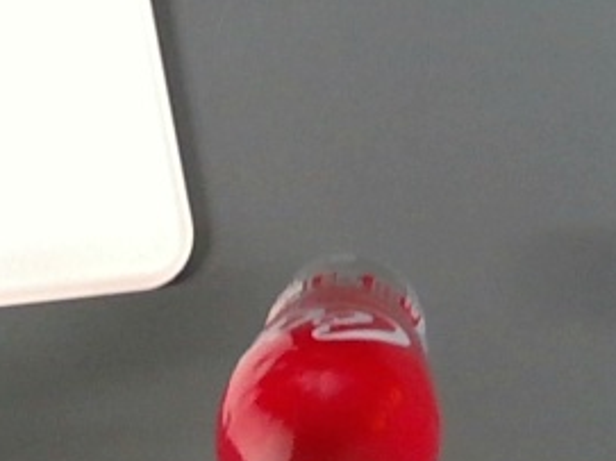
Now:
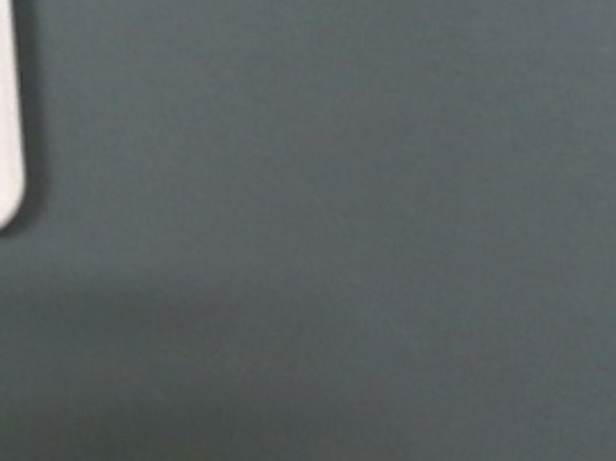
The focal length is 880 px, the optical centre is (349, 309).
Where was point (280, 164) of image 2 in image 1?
[432, 180]
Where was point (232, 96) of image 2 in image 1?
[381, 124]
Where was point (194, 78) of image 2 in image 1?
[343, 112]
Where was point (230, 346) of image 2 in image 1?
hidden
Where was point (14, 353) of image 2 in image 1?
[199, 387]
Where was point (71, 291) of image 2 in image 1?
[247, 324]
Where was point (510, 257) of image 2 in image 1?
out of view
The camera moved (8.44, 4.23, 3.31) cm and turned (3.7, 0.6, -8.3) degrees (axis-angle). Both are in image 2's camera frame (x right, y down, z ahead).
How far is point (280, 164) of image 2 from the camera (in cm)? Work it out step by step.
Same point in image 1: (432, 180)
Lens distortion: small
With the camera's turn undone = (432, 180) rotated by (-3.7, -0.6, 8.3) degrees = (436, 250)
Parallax in x = 436 - 280 = 156 px
Pixels from centre = 436 - 349 = 87 px
Depth = (focal length * move right - pixels from centre * move ahead) / parallax = (880 * 8.44 - 87 * 3.31) / 156 = (7427.2 - 287.97) / 156 = 7139.23 / 156 = 45.8 cm
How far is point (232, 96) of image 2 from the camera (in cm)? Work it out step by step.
Same point in image 1: (381, 124)
Lens distortion: small
With the camera's turn undone = (381, 124) rotated by (-3.7, -0.6, 8.3) degrees = (393, 188)
Parallax in x = 393 - 232 = 161 px
Pixels from centre = 393 - 349 = 44 px
Depth = (focal length * move right - pixels from centre * move ahead) / parallax = (880 * 8.44 - 44 * 3.31) / 161 = (7427.2 - 145.64) / 161 = 7281.56 / 161 = 45.2 cm
